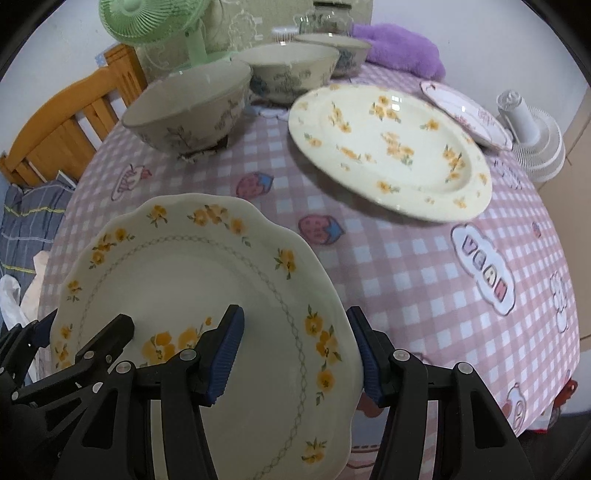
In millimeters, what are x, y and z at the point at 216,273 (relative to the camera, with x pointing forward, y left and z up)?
(135, 48, -13)

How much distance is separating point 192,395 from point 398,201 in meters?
0.148

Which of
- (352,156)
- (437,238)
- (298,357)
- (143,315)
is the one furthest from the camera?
(352,156)

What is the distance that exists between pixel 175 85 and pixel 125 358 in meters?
0.259

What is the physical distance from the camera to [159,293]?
0.134 meters

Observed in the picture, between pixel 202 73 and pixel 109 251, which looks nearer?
pixel 109 251

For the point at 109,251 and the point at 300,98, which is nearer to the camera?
the point at 109,251

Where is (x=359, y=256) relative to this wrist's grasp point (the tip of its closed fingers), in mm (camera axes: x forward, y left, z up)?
(24, -44, 34)

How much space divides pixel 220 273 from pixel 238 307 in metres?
0.031

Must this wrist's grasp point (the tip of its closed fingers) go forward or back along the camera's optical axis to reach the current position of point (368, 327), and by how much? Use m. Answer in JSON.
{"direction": "back", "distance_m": 0.035}

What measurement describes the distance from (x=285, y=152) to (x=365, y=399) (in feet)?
0.681

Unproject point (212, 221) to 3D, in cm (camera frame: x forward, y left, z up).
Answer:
(13.3, 5.0, 1.9)

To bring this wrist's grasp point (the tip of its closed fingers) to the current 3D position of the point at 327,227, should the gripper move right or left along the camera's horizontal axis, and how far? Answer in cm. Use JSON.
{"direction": "right", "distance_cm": 2.4}

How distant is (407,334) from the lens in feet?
0.423

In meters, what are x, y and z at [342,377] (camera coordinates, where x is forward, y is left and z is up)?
(0.086, -0.021, -0.053)

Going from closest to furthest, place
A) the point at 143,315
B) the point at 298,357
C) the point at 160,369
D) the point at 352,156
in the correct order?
the point at 160,369
the point at 298,357
the point at 143,315
the point at 352,156

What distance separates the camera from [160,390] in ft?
0.199

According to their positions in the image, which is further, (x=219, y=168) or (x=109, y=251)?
(x=219, y=168)

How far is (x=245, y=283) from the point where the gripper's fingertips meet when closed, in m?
0.035

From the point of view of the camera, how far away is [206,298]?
0.132 metres

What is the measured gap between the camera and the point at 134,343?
11.9 centimetres

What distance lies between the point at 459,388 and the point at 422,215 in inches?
4.24

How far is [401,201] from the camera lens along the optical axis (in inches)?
5.20

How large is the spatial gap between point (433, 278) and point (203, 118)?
8.13 inches

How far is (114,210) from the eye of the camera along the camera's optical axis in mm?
174

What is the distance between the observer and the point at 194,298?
13.2cm

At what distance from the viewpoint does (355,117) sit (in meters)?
0.210
